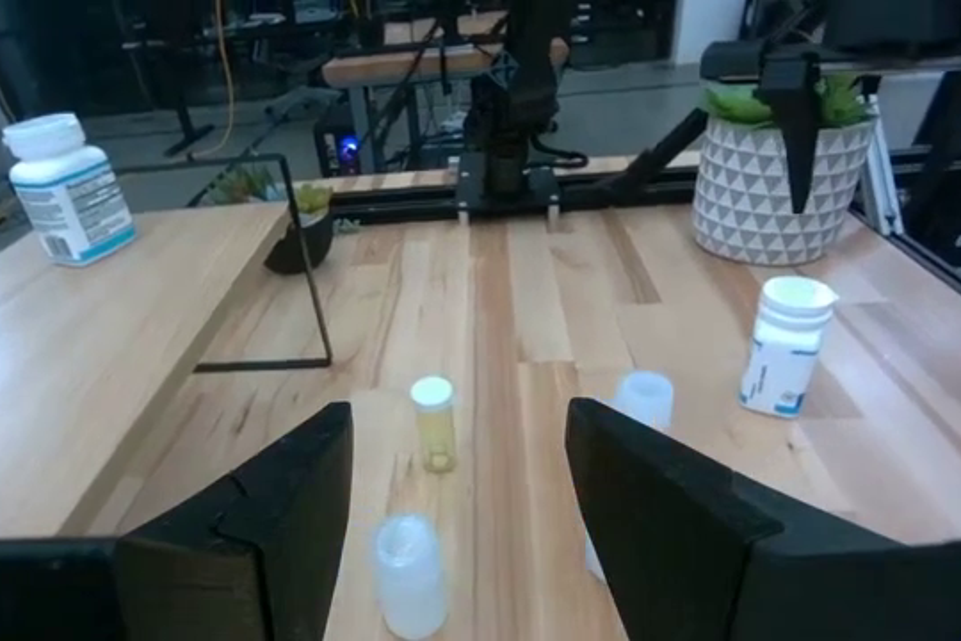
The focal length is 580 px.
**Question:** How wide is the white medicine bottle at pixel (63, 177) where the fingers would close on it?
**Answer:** 5.4 cm

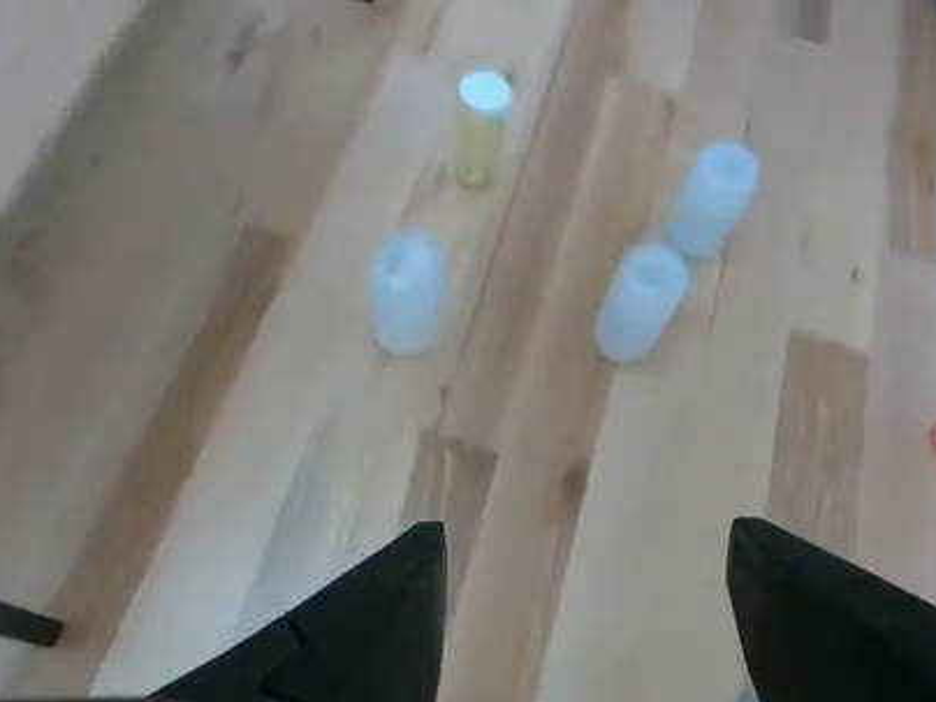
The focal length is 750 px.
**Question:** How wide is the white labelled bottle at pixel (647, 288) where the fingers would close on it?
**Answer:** 3.1 cm

